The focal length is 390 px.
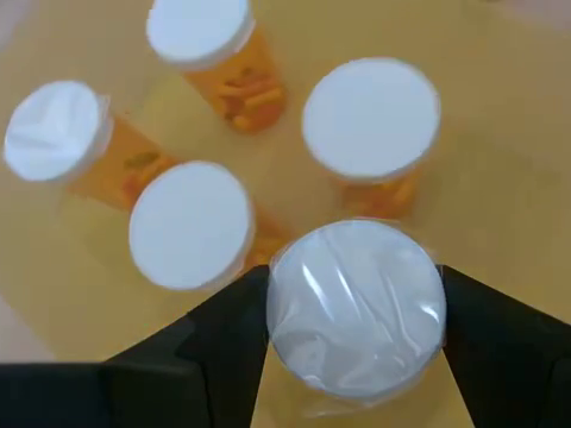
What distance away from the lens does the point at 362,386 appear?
85mm

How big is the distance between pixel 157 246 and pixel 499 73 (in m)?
0.183

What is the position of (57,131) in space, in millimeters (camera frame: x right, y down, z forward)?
(-90, -33, 160)

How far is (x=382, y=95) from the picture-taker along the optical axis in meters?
0.127

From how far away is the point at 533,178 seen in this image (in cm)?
17.1

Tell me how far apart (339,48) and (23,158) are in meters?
0.164

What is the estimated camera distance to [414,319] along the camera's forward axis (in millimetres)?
87

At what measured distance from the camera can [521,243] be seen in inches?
6.50

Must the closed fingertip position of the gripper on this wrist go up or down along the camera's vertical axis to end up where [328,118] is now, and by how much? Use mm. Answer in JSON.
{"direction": "up", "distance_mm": 52}

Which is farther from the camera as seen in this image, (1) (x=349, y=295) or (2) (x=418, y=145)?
(2) (x=418, y=145)

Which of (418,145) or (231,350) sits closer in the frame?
(231,350)

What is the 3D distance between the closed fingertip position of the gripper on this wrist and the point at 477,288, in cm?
3.4

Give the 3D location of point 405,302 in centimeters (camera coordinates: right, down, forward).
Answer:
(2.8, 2.1, 8.8)

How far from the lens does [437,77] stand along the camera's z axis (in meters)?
0.197

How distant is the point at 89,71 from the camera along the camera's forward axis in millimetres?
264

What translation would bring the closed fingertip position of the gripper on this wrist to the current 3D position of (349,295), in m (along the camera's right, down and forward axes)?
(-0.004, -0.001, -0.017)

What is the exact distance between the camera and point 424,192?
0.602ft

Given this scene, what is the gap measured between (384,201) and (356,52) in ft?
0.320

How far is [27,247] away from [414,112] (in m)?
0.233

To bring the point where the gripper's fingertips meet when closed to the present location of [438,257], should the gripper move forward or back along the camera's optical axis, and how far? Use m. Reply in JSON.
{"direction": "forward", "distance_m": 0.065}

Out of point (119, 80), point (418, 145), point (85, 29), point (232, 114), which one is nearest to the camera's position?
point (418, 145)

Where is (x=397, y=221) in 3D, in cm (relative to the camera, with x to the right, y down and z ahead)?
(5.5, 0.4, 18.3)

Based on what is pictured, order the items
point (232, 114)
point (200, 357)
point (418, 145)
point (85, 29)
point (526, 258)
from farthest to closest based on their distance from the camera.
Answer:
point (85, 29), point (232, 114), point (526, 258), point (418, 145), point (200, 357)

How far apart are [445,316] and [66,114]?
0.522 feet

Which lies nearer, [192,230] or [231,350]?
[231,350]

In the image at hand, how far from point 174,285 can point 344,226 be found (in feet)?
0.211

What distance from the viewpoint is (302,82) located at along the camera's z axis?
0.218m
